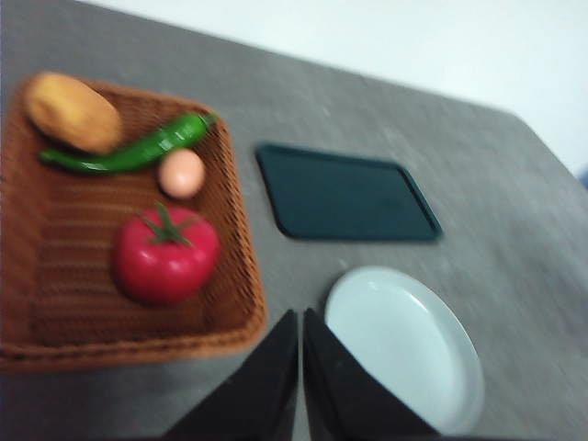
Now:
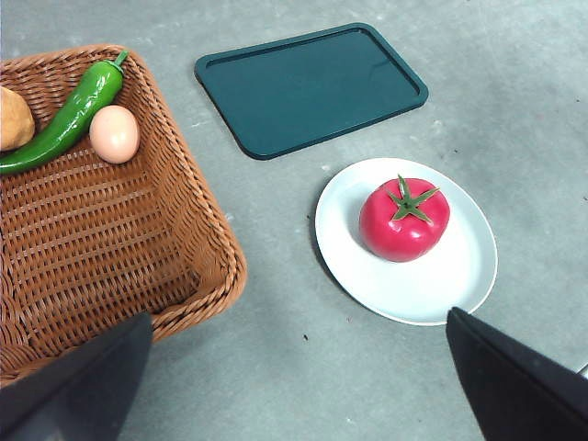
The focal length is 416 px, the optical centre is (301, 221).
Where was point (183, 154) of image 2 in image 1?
[239, 208]
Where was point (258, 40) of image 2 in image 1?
[312, 146]
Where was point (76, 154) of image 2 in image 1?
[139, 178]
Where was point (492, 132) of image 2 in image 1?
[490, 286]
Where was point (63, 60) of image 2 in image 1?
[162, 103]
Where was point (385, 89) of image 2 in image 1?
[407, 219]
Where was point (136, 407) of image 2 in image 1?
[111, 426]
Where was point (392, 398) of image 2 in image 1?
out of view
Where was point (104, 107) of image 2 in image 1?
[181, 149]
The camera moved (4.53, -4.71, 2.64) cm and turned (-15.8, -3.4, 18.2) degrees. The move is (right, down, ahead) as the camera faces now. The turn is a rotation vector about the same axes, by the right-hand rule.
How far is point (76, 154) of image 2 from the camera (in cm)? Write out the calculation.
Match in image 1: (139, 178)
Lens distortion: small
Without the rotation = (139, 178) rotated by (15.8, 3.4, -18.2) degrees = (135, 112)
Disparity in x = 135 − 76 = 59 px
Pixels from centre = 135 − 301 = -166 px
Depth = (focal length × move right − pixels from centre × move ahead) ÷ disparity = (416 × 4.53 − (-166) × 2.64) ÷ 59 = (1884.48 − (-438.24)) ÷ 59 = 2322.72 ÷ 59 = 39.4 cm
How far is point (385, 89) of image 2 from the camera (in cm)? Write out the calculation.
Match in image 1: (407, 219)
Lens distortion: small
Without the rotation = (407, 219) rotated by (15.8, 3.4, -18.2) degrees = (414, 62)
Disparity in x = 414 − 385 = 29 px
Pixels from centre = 414 − 301 = 113 px
Depth = (focal length × move right − pixels from centre × move ahead) ÷ disparity = (416 × 4.53 − 113 × 2.64) ÷ 29 = (1884.48 − 298.32) ÷ 29 = 1586.16 ÷ 29 = 54.7 cm
